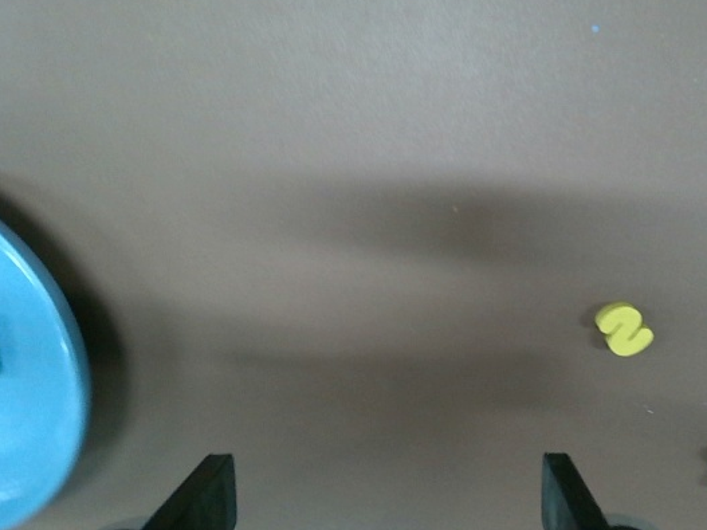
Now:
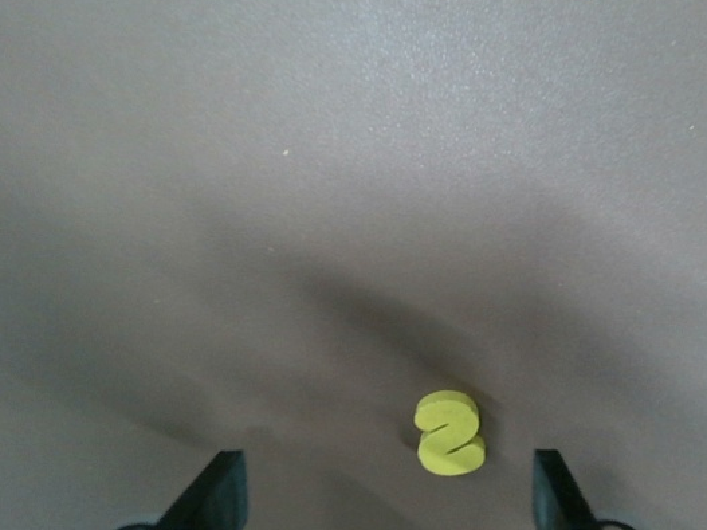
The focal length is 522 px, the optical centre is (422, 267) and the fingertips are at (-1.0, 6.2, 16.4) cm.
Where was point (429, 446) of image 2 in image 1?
[615, 340]
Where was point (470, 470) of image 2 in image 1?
[646, 345]
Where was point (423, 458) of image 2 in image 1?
[614, 349]
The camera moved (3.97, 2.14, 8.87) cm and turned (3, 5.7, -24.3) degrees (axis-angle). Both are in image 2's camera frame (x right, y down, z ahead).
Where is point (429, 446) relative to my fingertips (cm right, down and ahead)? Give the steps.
In image 1: (615, 340)
Lens distortion: small
Without the rotation = (615, 340) rotated by (-3, -5.7, 24.3) degrees = (510, 426)
Disparity in x = 510 - 429 = 81 px
Pixels from centre = 510 - 422 = 88 px
Depth = (focal length × move right - pixels from centre × move ahead) / disparity = (522 × 3.97 - 88 × 8.87) / 81 = (2072.34 - 780.56) / 81 = 1291.78 / 81 = 15.9 cm
Right of the camera = (x - centre x) × depth / focal length = (429 - 422) × 15.9 / 522 = 0.2 cm
Down from the camera = (y - centre y) × depth / focal length = (446 - 267) × 15.9 / 522 = 5.5 cm
From the fingertips = (right, down, depth) - fingertips = (0.2, 5.5, 15.9) - (-1.0, 6.2, 16.4) = (1.2, -0.7, -0.5) cm
Between the fingers? yes
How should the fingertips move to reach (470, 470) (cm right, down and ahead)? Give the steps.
In image 1: (646, 345)
Lens distortion: small
Without the rotation = (646, 345) rotated by (-3, -5.7, 24.3) degrees = (535, 443)
Disparity in x = 535 - 470 = 65 px
Pixels from centre = 535 - 422 = 113 px
Depth = (focal length × move right - pixels from centre × move ahead) / disparity = (522 × 3.97 - 113 × 8.87) / 65 = (2072.34 - 1002.31) / 65 = 1070.03 / 65 = 16.5 cm
Right of the camera = (x - centre x) × depth / focal length = (470 - 422) × 16.5 / 522 = 1.5 cm
Down from the camera = (y - centre y) × depth / focal length = (470 - 267) × 16.5 / 522 = 6.4 cm
From the fingertips = (right, down, depth) - fingertips = (1.5, 6.4, 16.5) - (-1.0, 6.2, 16.4) = (2.5, 0.2, 0.1) cm
Between the fingers? maybe
